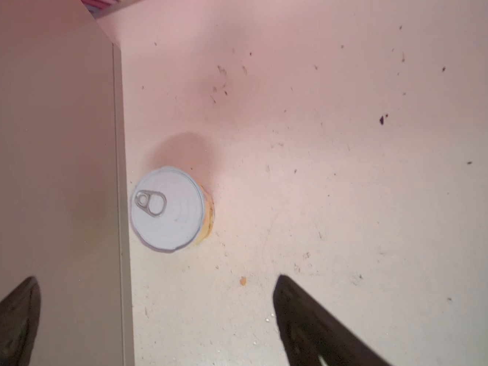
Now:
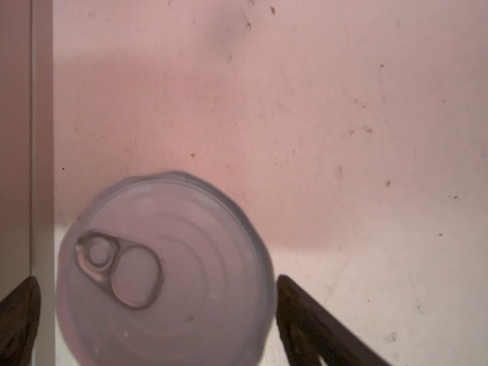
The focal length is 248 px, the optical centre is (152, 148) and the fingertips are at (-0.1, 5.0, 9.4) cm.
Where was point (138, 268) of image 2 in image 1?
[157, 201]
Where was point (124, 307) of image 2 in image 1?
[152, 214]
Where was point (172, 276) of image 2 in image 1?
[169, 203]
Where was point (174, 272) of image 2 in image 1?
[169, 201]
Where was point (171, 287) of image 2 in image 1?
[168, 207]
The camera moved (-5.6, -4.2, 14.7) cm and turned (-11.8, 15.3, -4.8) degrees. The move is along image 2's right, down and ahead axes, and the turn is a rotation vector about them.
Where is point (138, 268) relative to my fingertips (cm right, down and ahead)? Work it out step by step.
Match in image 1: (157, 201)
Lens distortion: small
With the camera's turn undone = (157, 201) rotated by (11.8, -15.3, 4.8) degrees = (88, 147)
Disparity in y = 147 − 268 = -121 px
Pixels from centre = 147 − 148 = -1 px
Depth = (focal length × move down − pixels from centre × move ahead) ÷ disparity = (248 × (-4.2) − (-1) × 14.7) ÷ (-121) = (-1041.6 − (-14.7)) ÷ (-121) = -1026.9 ÷ (-121) = 8.5 cm
Right of the camera ≈ -0.5 cm
Down from the camera ≈ 3.9 cm
From the fingertips = (right, down, depth) − fingertips = (-0.5, 3.9, 8.5) − (-0.1, 5.0, 9.4) = (-0.4, -1.1, -0.9) cm
If I closed now, would that point be between the fingertips? maybe
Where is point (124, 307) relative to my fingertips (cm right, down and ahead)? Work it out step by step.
Match in image 1: (152, 214)
Lens distortion: small
With the camera's turn undone = (152, 214) rotated by (11.8, -15.3, 4.8) degrees = (82, 160)
Disparity in y = 160 − 307 = -147 px
Pixels from centre = 160 − 148 = 12 px
Depth = (focal length × move down − pixels from centre × move ahead) ÷ disparity = (248 × (-4.2) − 12 × 14.7) ÷ (-147) = (-1041.6 − 176.4) ÷ (-147) = -1218 ÷ (-147) = 8.3 cm
Right of the camera ≈ -0.9 cm
Down from the camera ≈ 5.0 cm
From the fingertips = (right, down, depth) − fingertips = (-0.9, 5.0, 8.3) − (-0.1, 5.0, 9.4) = (-0.8, 0.0, -1.1) cm
If I closed now, would that point be between the fingertips? yes
